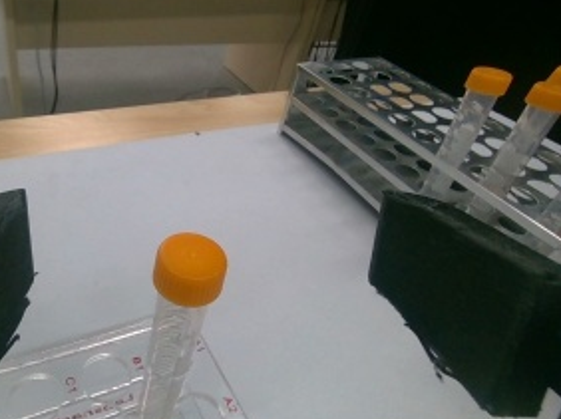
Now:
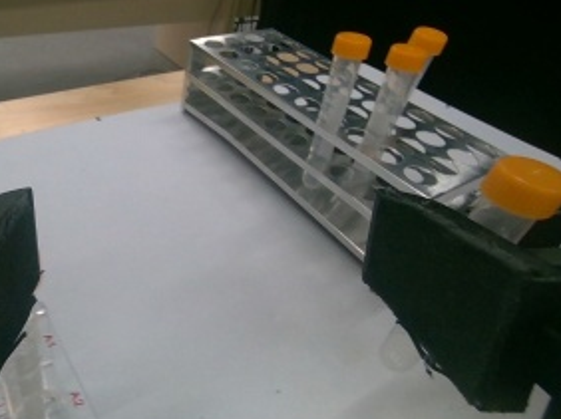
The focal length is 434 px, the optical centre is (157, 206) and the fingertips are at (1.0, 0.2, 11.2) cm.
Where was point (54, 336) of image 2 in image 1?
[202, 341]
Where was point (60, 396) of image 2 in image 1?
[212, 399]
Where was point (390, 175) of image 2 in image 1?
[522, 216]
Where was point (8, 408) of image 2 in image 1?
[143, 402]
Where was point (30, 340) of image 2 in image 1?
[180, 342]
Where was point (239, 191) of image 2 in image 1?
[340, 218]
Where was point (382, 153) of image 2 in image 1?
[507, 192]
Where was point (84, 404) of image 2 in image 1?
[237, 410]
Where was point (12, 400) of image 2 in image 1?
[150, 396]
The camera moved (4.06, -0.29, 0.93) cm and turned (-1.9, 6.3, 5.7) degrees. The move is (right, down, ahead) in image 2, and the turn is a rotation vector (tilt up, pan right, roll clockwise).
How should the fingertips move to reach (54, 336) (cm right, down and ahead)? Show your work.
In image 1: (202, 341)
Lens distortion: small
With the camera's turn undone = (202, 341) rotated by (1.9, -6.3, -5.7) degrees = (166, 322)
Shift in x = 166 - 54 = 112 px
Pixels from centre = 166 - 157 = 9 px
Depth = (focal length * move right - pixels from centre * move ahead) / shift = (434 * 4.06 - 9 * 0.93) / 112 = (1762.04 - 8.37) / 112 = 1753.67 / 112 = 15.7 cm
Right of the camera = (x - centre x) * depth / focal length = (54 - 157) * 15.7 / 434 = -3.7 cm
Down from the camera = (y - centre y) * depth / focal length = (336 - 206) * 15.7 / 434 = 4.7 cm
From the fingertips = (right, down, depth) - fingertips = (-3.7, 4.7, 15.7) - (1.0, 0.2, 11.2) = (-4.7, 4.5, 4.5) cm
Would closing now pinch that exact spot? no
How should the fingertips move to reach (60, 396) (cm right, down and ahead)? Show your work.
In image 1: (212, 399)
Lens distortion: small
With the camera's turn undone = (212, 399) rotated by (1.9, -6.3, -5.7) degrees = (181, 376)
Shift in x = 181 - 60 = 121 px
Pixels from centre = 181 - 157 = 24 px
Depth = (focal length * move right - pixels from centre * move ahead) / shift = (434 * 4.06 - 24 * 0.93) / 121 = (1762.04 - 22.32) / 121 = 1739.72 / 121 = 14.4 cm
Right of the camera = (x - centre x) * depth / focal length = (60 - 157) * 14.4 / 434 = -3.2 cm
Down from the camera = (y - centre y) * depth / focal length = (396 - 206) * 14.4 / 434 = 6.3 cm
From the fingertips = (right, down, depth) - fingertips = (-3.2, 6.3, 14.4) - (1.0, 0.2, 11.2) = (-4.2, 6.1, 3.2) cm
Would closing now pinch that exact spot? no
